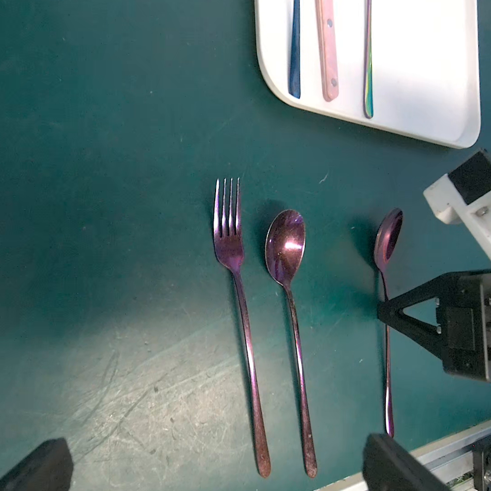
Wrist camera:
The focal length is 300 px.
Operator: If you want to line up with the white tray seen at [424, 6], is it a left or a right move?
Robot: Pretty sure it's right.
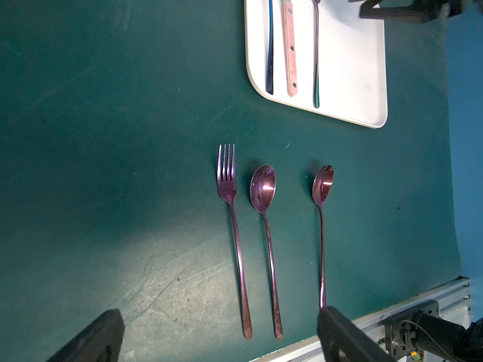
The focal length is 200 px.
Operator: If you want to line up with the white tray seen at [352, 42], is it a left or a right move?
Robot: Pretty sure it's right.
